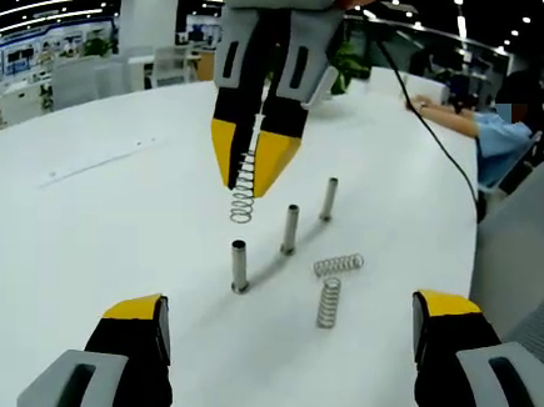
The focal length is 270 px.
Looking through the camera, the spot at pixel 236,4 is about 0.138 m away.
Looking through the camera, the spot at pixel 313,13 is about 0.129 m away.
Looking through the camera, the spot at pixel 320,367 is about 0.181 m away.
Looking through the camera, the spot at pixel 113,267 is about 0.242 m away.
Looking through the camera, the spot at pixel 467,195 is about 0.430 m away.
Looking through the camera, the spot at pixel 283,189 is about 0.404 m away.
